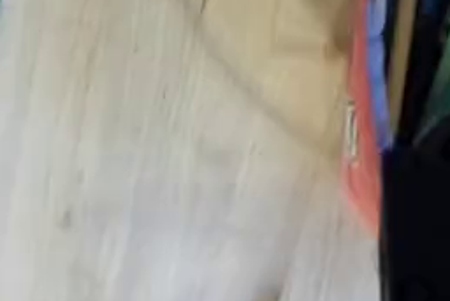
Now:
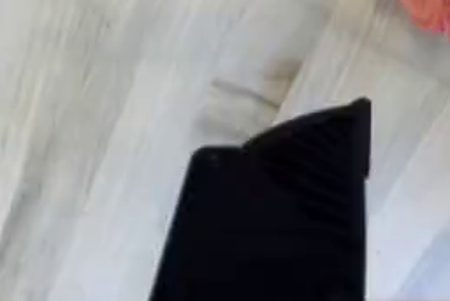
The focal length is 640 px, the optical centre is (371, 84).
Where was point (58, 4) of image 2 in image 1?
[52, 276]
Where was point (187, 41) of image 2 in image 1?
[173, 285]
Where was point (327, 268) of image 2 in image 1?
on the gripper
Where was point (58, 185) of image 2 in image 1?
out of view
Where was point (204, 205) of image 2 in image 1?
on the gripper
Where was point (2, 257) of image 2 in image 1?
out of view
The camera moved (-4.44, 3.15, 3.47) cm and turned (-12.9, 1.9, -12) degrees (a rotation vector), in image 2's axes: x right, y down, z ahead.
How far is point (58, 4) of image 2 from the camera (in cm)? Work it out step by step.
Same point in image 1: (52, 276)
Lens distortion: small
Without the rotation = (52, 276) rotated by (12.9, -1.9, 12) degrees = (17, 59)
Parallax in y = 59 - 4 = 55 px
Pixels from centre = 59 - 84 = -25 px
Depth = (focal length * move down - pixels from centre * move ahead) / parallax = (640 * 3.15 - (-25) * 3.47) / 55 = (2016 - (-86.75)) / 55 = 2102.75 / 55 = 38.2 cm
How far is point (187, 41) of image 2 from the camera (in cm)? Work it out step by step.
Same point in image 1: (173, 285)
Lens distortion: small
Without the rotation = (173, 285) rotated by (12.9, -1.9, 12) degrees = (135, 91)
Parallax in x = 135 - 187 = -52 px
Pixels from centre = 135 - 371 = -236 px
Depth = (focal length * move right - pixels from centre * move ahead) / parallax = (640 * (-4.44) - (-236) * 3.47) / (-52) = (-2841.6 - (-818.92)) / (-52) = -2022.68 / (-52) = 38.9 cm
